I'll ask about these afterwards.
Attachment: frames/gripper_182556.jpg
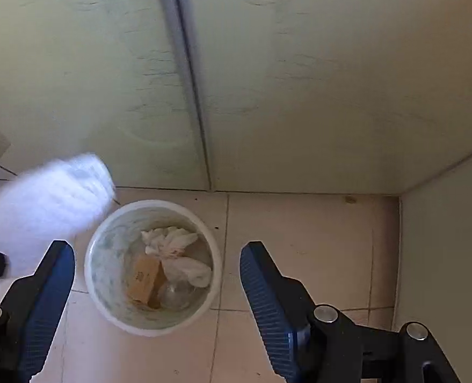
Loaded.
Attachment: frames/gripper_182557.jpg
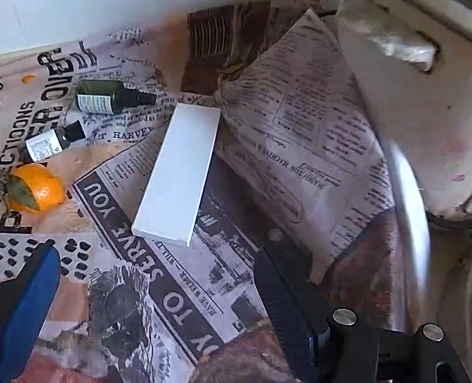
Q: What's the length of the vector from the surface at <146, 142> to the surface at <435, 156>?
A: 27.0 centimeters
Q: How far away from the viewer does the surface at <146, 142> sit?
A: 32.9 centimeters
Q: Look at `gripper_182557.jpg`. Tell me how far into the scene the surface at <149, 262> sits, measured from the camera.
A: 25.5 centimeters
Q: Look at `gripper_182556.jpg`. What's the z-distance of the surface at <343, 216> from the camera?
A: 57.2 centimeters
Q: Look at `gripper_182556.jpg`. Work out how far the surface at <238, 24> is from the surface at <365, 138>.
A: 18.6 centimeters
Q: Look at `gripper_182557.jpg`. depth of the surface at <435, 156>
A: 20.9 centimeters
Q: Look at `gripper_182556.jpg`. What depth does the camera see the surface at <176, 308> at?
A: 43.3 centimeters
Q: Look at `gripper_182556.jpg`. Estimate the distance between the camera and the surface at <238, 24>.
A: 14.6 centimeters
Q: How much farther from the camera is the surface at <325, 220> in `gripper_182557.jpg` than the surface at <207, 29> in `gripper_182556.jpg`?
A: 8.7 centimeters
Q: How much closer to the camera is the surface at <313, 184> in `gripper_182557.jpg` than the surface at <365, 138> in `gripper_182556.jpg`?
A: 3.7 centimeters
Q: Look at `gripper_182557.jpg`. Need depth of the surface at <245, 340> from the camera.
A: 22.6 centimeters
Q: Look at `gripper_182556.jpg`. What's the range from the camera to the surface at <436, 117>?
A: 23.0 centimeters
